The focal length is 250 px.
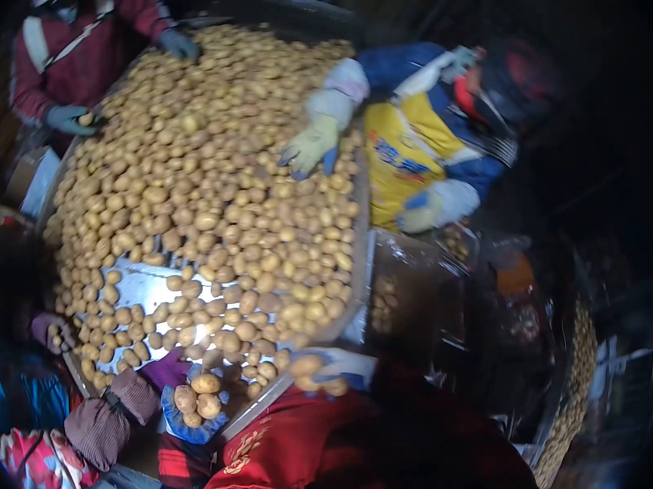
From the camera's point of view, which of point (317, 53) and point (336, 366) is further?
point (317, 53)

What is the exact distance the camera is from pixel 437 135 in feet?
1.807

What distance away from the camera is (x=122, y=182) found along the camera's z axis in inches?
17.35

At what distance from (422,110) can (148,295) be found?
2.677 feet

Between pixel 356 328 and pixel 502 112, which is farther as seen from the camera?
pixel 356 328

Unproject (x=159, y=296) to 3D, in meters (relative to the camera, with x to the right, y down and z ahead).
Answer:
(-0.387, 0.121, 0.481)

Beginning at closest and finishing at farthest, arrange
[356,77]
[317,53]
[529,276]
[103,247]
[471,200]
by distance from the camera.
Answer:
[103,247] → [356,77] → [471,200] → [317,53] → [529,276]

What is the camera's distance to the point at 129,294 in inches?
18.32

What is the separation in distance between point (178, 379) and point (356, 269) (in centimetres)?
49.9

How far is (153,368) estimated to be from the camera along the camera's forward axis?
0.370m

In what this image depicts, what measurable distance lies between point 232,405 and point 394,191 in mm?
766

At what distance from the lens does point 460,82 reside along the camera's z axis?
0.422m

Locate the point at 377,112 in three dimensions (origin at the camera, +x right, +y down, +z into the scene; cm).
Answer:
(15.7, -40.3, 68.2)

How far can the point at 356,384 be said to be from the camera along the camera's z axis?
398 mm

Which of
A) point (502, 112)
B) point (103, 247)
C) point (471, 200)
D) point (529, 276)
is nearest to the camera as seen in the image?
point (502, 112)

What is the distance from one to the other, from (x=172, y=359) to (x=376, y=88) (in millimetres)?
847

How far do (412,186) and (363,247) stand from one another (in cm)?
27.1

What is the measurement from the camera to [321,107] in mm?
579

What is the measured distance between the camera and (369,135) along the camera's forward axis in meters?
0.737

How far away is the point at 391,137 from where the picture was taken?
651 mm

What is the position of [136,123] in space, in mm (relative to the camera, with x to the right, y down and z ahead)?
(-520, -338, 481)

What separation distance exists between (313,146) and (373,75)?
0.912 ft
